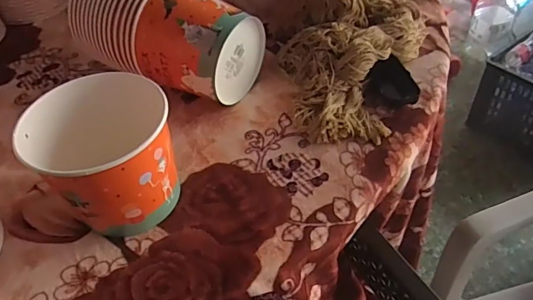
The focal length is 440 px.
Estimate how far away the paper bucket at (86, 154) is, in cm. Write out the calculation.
Opposite edges: (14, 154), (174, 155)
Real span ≈ 19.2 cm
Span in pixels = √((174 − 14)² + (155 − 154)²) = 160 px
Depth = focal length × real span / span in pixels = 440 × 19.2 / 160 = 52.8 cm
